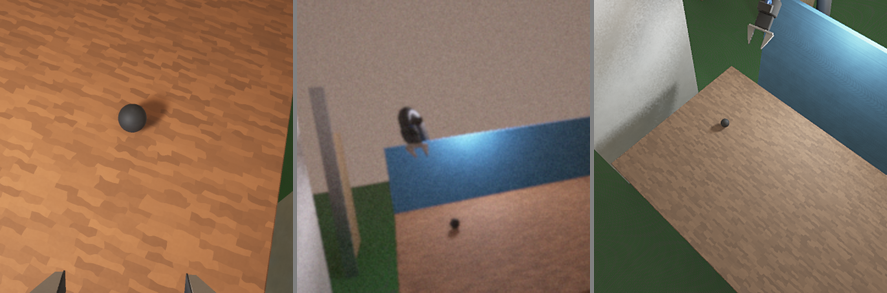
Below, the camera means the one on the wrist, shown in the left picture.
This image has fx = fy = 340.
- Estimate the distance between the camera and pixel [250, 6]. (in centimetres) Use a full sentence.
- Seen from the camera, pixel [250, 6] lies at a depth of 62.5 centimetres.
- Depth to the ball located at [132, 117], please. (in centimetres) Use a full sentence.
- The depth of the ball located at [132, 117] is 41.2 centimetres.
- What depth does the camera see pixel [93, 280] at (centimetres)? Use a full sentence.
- Relative to the camera, pixel [93, 280] sits at a depth of 33.9 centimetres.
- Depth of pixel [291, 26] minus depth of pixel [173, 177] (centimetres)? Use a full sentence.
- Along the depth axis, pixel [291, 26] lies beyond pixel [173, 177] by 19.5 centimetres.
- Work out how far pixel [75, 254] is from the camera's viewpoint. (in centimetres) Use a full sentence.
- Relative to the camera, pixel [75, 254] sits at a depth of 34.9 centimetres.
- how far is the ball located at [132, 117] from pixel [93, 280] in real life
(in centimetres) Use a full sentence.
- Measured point to point, pixel [93, 280] and the ball located at [132, 117] are 18.8 centimetres apart.
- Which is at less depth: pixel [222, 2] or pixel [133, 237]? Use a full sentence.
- Comparing pixel [222, 2] with pixel [133, 237], the nearer to the camera is pixel [133, 237].
